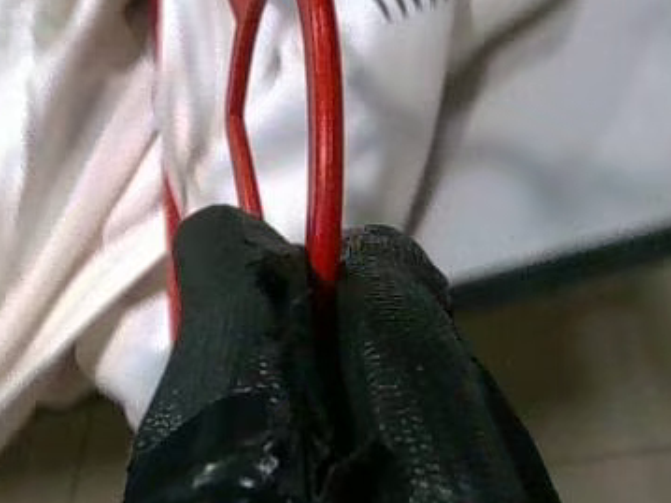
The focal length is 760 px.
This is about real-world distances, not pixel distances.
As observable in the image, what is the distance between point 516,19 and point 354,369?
0.197m

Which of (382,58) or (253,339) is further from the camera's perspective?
(382,58)

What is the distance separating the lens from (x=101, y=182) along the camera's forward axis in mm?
253

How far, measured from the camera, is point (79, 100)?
0.820ft

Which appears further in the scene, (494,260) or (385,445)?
(494,260)

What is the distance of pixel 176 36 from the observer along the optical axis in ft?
0.732

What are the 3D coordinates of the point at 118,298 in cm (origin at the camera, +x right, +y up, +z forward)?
(-7.0, -1.5, 24.0)

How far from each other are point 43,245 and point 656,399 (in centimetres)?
82.3

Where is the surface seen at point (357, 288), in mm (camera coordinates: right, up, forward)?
(2, -4, 81)

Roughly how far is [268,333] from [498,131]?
0.581 feet

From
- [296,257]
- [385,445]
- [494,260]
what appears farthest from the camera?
[494,260]

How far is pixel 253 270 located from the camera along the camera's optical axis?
3.04 inches

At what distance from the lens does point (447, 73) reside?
240 millimetres

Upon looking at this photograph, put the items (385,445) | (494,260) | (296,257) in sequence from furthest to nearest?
(494,260) → (296,257) → (385,445)

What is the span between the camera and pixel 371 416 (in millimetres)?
65

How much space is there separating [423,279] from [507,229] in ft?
0.431

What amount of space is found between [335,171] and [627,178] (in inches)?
5.57

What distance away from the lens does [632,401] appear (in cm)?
91.8

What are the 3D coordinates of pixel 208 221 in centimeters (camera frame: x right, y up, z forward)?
(-1.6, 0.4, 9.2)

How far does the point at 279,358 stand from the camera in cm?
6.5

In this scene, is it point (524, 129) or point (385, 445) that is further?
point (524, 129)

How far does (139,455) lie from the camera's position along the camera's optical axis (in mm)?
63

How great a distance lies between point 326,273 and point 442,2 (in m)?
0.159
